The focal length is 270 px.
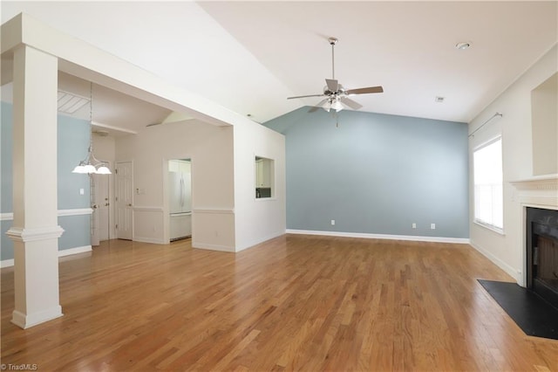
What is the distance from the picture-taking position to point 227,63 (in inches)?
176

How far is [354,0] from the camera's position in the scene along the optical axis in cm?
270

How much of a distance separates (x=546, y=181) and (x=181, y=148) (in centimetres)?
630

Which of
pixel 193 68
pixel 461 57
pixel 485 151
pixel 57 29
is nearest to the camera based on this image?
pixel 57 29

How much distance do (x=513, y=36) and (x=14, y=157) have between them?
16.8ft

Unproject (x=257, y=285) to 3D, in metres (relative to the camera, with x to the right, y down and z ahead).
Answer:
(-0.29, 1.35, 3.71)

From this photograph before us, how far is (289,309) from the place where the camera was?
2939 millimetres

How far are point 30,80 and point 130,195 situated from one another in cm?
501

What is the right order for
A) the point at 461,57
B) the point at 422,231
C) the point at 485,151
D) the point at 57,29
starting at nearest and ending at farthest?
the point at 57,29, the point at 461,57, the point at 485,151, the point at 422,231

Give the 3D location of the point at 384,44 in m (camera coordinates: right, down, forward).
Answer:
(1.33, -1.80, 3.45)

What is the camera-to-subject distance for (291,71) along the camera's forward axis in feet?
16.3

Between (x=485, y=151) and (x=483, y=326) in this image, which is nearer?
(x=483, y=326)

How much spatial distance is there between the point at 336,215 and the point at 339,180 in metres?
0.98

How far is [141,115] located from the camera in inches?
259

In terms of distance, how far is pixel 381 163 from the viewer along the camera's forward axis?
7.13 m

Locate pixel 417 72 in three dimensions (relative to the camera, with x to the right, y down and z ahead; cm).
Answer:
(209, -171, 412)

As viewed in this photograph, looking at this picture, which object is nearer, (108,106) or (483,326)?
(483,326)

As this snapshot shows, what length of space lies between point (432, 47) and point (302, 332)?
3.53 m

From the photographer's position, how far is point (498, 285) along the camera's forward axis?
3.60 meters

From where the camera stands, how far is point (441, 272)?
4.27 meters

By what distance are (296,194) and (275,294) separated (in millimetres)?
4828

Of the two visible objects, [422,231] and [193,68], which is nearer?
[193,68]

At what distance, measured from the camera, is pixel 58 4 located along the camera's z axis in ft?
8.59
